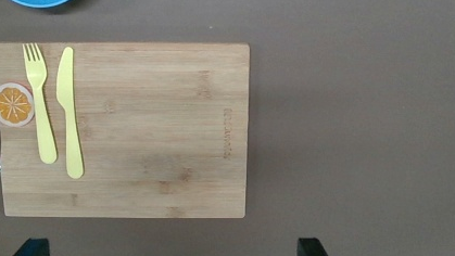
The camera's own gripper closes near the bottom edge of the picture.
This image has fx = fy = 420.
<question>Find: distance between gripper tips and the cutting board near (162, 106). I need it in metres.</question>
<answer>0.383</answer>
<question>How far is the orange near (10, 101) displaced sideways from the gripper fingers? I need it in metres.</question>
<answer>0.235 left</answer>
<question>What advance is still needed to bring the fingertips level with the orange near (10, 101)? I need it in metres.</question>
<answer>0.376</answer>
